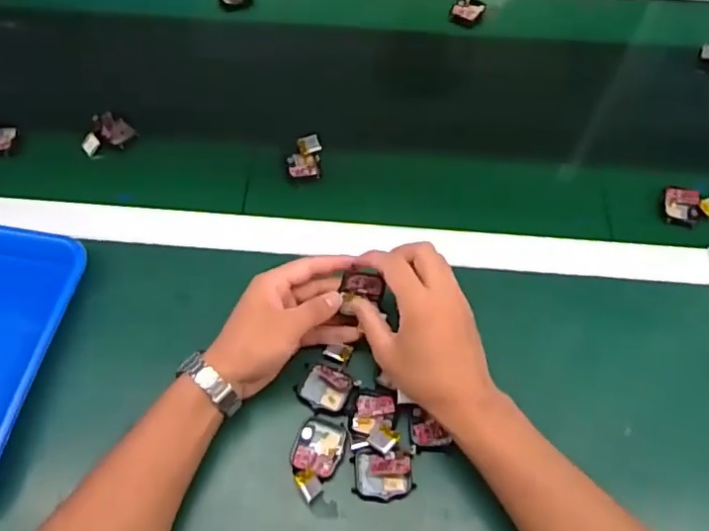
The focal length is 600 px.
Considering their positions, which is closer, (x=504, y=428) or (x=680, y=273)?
(x=504, y=428)

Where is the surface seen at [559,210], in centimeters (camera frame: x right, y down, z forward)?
(21.0, -5.7, 62.2)

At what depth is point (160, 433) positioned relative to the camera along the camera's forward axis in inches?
16.61

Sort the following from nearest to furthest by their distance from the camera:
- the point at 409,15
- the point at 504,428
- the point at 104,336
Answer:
the point at 504,428
the point at 104,336
the point at 409,15

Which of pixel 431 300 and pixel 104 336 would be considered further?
pixel 104 336

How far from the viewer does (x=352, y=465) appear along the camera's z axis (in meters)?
0.462

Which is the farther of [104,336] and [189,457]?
[104,336]

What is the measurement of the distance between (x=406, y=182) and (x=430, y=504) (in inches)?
12.79

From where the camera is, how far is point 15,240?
525 mm

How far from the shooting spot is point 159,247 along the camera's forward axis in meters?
0.563

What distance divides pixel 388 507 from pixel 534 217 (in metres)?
0.334

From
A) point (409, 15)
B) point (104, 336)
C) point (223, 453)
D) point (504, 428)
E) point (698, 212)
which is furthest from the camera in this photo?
point (409, 15)

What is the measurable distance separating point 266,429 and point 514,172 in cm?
35.9

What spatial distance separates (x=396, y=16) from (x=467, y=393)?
1.755 feet

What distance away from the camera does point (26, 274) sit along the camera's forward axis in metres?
0.527

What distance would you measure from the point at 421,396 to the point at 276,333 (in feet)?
0.390

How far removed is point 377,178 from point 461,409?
0.290 m

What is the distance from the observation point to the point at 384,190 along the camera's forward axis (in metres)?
0.633

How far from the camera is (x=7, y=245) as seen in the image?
524mm

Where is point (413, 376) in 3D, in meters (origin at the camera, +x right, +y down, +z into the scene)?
(0.043, 0.080, 0.432)

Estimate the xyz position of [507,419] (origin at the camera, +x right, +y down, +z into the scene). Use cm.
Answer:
(10.7, 10.8, 42.0)

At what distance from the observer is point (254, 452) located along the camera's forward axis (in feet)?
1.566

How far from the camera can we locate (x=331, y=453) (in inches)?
18.22
